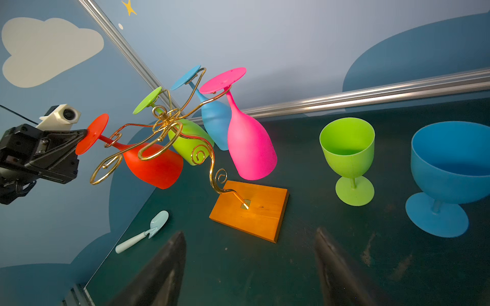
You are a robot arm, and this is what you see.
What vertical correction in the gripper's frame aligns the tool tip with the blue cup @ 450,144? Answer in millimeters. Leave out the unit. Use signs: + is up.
-28

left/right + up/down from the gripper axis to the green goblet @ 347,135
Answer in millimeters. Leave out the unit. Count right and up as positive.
[199, -53]

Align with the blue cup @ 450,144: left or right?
right

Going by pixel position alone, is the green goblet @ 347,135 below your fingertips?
no

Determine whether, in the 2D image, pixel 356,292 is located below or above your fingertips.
below

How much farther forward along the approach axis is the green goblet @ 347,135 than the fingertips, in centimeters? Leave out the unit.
23.7

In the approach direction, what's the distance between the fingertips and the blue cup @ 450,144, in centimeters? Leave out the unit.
15.1

